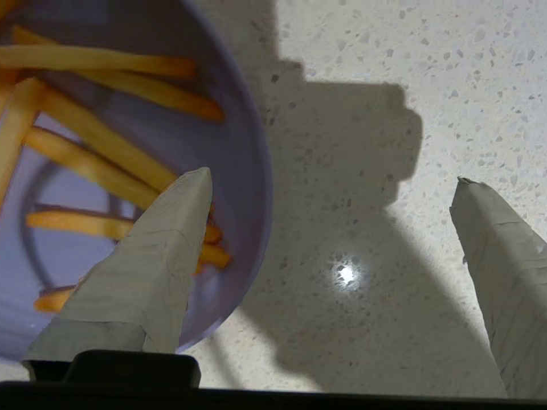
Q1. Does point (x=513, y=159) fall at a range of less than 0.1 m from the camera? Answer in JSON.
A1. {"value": false}

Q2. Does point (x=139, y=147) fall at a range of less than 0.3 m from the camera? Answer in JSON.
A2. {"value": true}

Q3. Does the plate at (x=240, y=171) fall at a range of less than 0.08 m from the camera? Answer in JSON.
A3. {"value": false}

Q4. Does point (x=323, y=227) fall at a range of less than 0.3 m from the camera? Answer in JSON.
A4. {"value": true}

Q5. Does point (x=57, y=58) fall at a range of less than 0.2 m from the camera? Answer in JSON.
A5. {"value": true}

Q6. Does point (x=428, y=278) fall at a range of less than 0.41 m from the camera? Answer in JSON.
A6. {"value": true}

